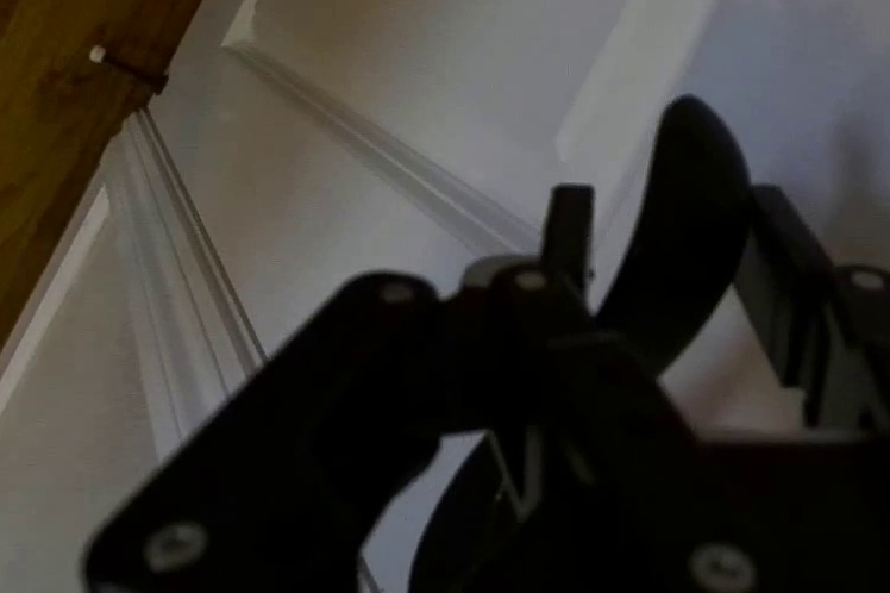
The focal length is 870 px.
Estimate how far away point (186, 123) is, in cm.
79.8
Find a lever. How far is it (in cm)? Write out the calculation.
Pixel: (687, 206)
Edges: (636, 224), (740, 257)
Apparent size = √((740 − 636)² + (257 − 224)²) = 109 px
Actual size ≈ 2.1 cm
Depth = focal length × actual size / apparent size = 870 × 2.1 / 109 = 16.8 cm
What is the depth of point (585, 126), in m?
0.299
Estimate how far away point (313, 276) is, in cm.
42.2
